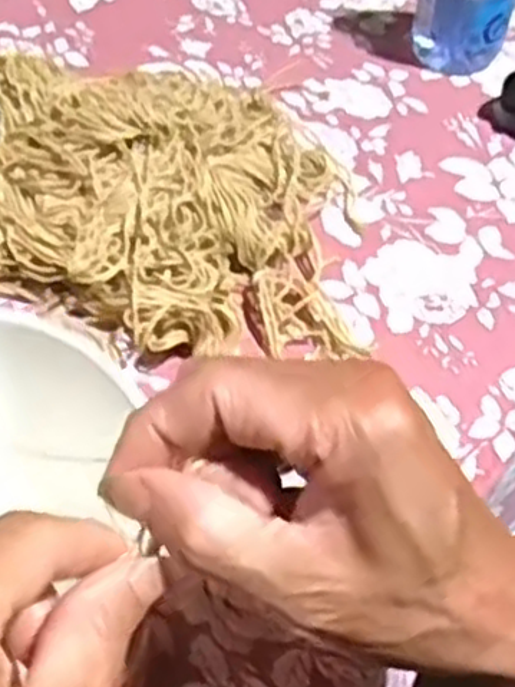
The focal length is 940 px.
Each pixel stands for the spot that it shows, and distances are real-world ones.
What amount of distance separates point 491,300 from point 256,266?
133 millimetres

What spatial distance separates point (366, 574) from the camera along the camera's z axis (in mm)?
254

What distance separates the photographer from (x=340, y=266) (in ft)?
1.77

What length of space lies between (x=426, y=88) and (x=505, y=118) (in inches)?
2.46

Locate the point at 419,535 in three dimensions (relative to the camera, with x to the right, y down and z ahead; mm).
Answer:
(44, 52, 251)

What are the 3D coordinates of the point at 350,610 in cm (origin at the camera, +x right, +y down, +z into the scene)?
(2.6, 7.3, 25.6)

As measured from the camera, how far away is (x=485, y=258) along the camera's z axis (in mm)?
550

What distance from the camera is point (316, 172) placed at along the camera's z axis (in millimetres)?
577

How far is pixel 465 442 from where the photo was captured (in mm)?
468

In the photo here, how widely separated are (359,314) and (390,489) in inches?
10.91

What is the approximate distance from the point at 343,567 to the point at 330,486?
0.02m

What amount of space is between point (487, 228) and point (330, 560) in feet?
1.15

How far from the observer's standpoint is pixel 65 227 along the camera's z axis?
1.677 ft

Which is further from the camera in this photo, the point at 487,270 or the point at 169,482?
the point at 487,270

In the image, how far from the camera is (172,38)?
26.94 inches

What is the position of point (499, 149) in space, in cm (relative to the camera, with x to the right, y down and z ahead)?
(15.6, -12.4, 61.0)

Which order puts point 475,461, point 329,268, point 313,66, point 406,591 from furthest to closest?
point 313,66
point 329,268
point 475,461
point 406,591

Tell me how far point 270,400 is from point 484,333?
28.6 cm

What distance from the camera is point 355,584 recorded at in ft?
0.84

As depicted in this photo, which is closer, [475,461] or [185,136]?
[475,461]

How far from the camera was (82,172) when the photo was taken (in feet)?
1.71

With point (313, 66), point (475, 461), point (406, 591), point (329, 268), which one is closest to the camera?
point (406, 591)

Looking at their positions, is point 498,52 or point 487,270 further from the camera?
point 498,52
